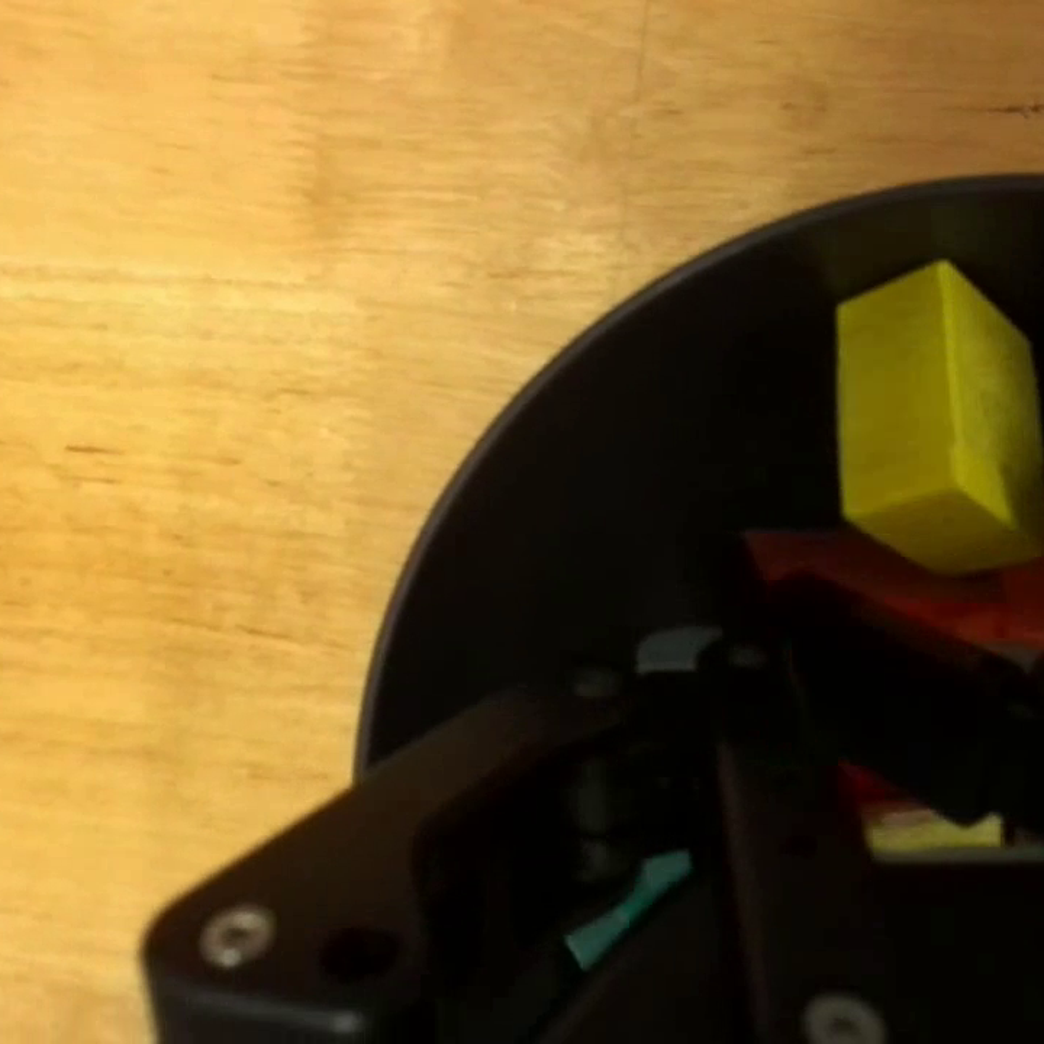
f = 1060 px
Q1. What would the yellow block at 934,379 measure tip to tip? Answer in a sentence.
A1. Lengthwise, the yellow block at 934,379 comes in at around 0.042 m.

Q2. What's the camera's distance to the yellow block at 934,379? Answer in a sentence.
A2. The estimated depth of the yellow block at 934,379 from the camera is 0.139 m.

